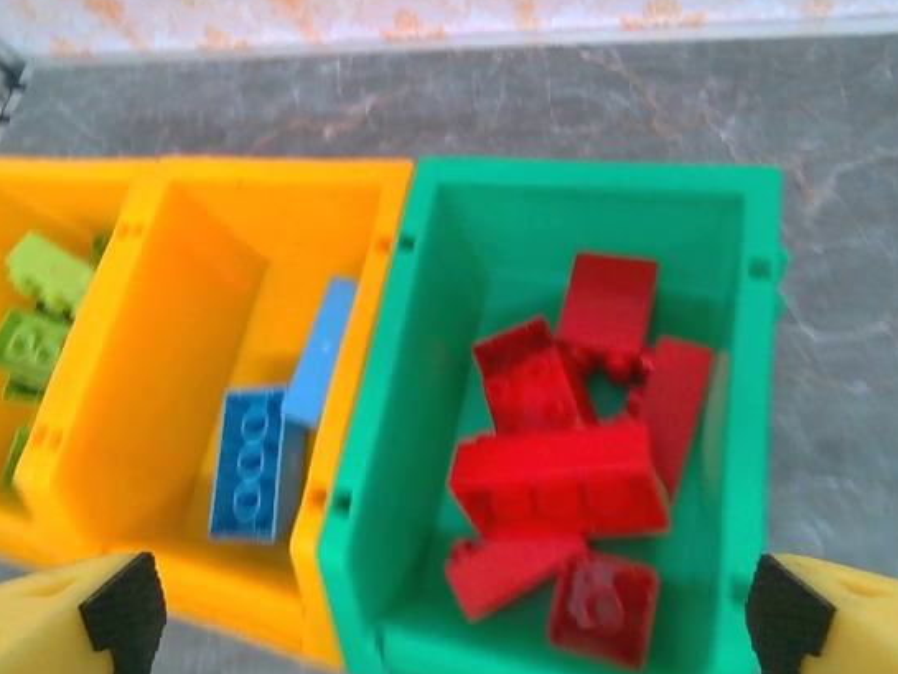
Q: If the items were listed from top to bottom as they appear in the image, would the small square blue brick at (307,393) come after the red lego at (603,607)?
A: No.
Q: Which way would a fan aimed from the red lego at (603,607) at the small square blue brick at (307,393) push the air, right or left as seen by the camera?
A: Left.
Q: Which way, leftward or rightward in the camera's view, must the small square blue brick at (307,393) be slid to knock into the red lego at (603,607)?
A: Rightward.
